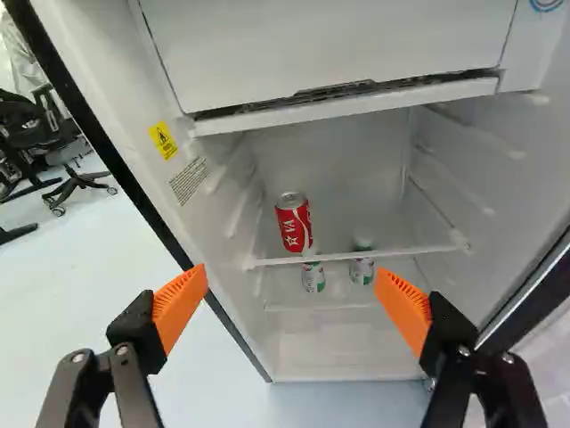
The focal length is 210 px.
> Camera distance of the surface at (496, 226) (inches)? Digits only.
11.3
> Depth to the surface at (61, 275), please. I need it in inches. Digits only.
40.1
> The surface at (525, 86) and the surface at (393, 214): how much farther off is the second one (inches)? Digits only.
15.1
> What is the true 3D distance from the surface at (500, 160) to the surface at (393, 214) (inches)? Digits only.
13.0
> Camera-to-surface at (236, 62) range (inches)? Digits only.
7.9
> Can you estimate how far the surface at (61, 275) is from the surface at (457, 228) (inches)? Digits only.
63.4
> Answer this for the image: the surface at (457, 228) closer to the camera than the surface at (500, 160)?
No
